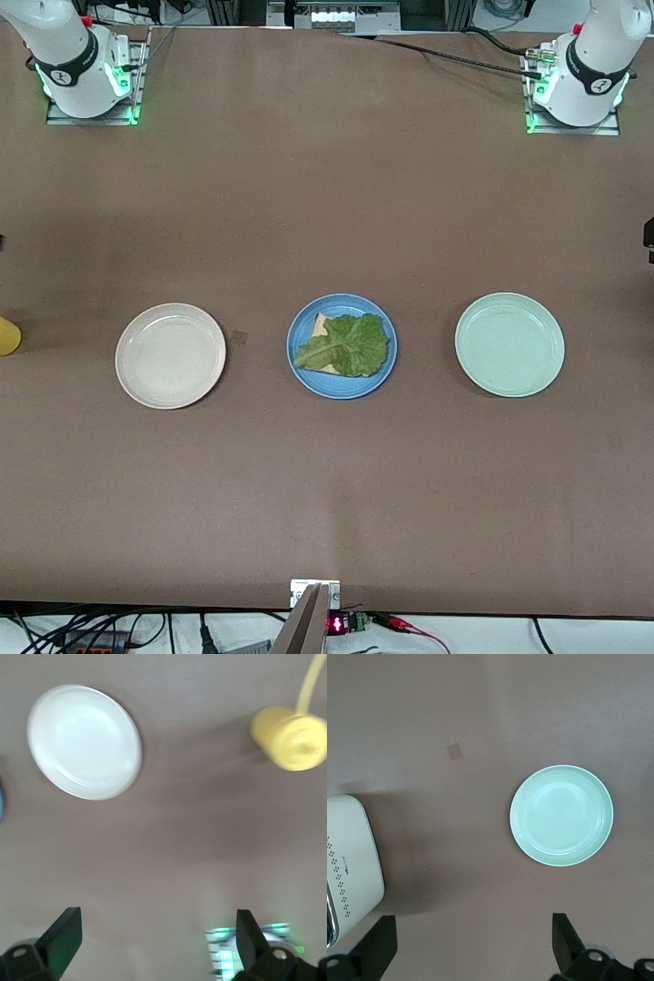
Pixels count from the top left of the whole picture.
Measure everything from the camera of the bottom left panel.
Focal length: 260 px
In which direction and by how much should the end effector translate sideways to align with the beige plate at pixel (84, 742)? 159mm left
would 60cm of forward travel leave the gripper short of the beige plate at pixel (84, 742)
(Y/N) N
